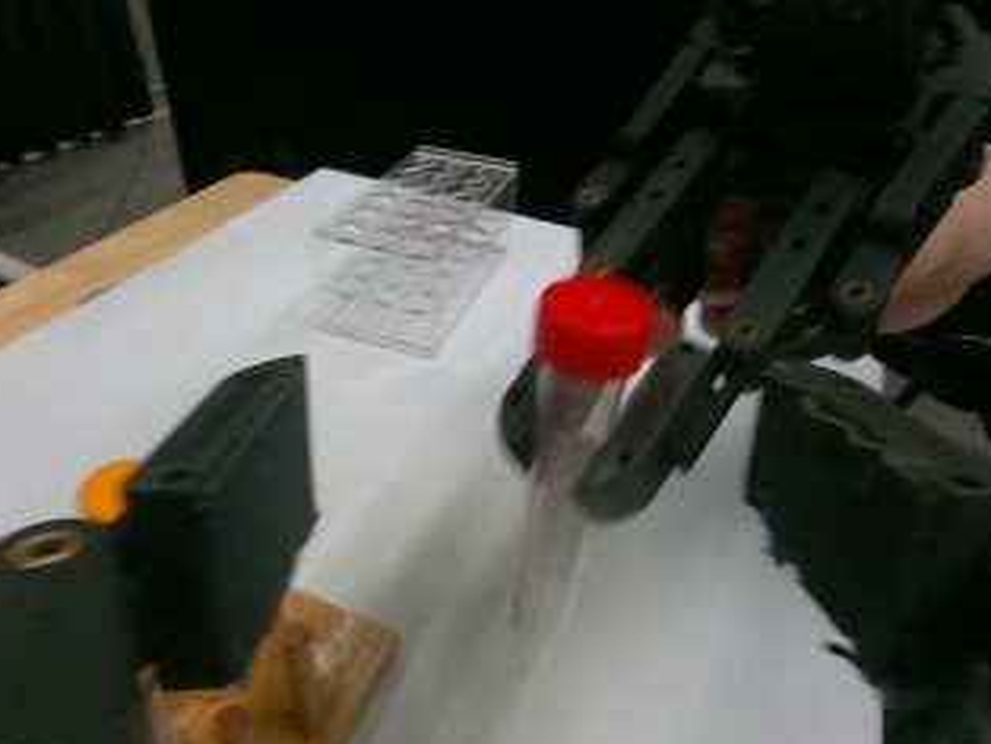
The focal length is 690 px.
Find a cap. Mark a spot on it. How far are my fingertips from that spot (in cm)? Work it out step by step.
Where the fingertips would meet: at (526, 426), depth ≈ 11.4 cm
Cap: at (596, 311), depth ≈ 12.6 cm
Ahead = object depth − fingertip depth = 12.6 − 11.4 = 1.2 cm
Right of the fingertips ≈ 1.4 cm
Down from the fingertips ≈ -2.0 cm
Total distance = √(ahead² + right² + down²) = √(1.2² + 1.4² + (-2.0)²) = 2.7 cm
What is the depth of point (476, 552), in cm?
32.0
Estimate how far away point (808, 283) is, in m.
0.15
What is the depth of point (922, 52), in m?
0.15
